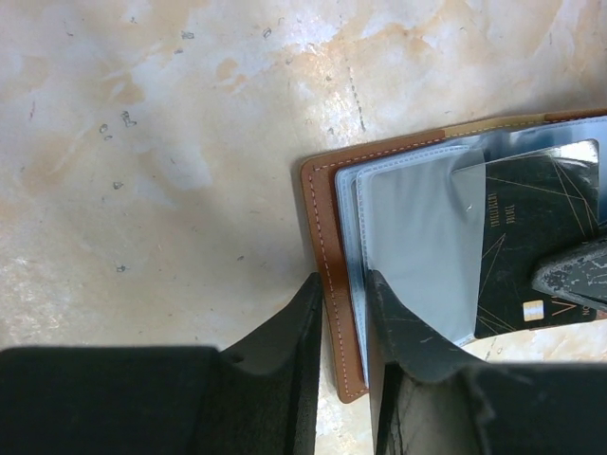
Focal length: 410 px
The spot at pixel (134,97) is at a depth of 11.8 cm.
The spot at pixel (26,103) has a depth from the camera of 11.1 cm.
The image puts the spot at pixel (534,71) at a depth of 15.4 cm.
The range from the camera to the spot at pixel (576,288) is 15.7 cm.
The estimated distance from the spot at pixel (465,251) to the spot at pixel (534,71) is 7.7 cm.
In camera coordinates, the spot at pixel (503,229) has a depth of 15.8 cm.
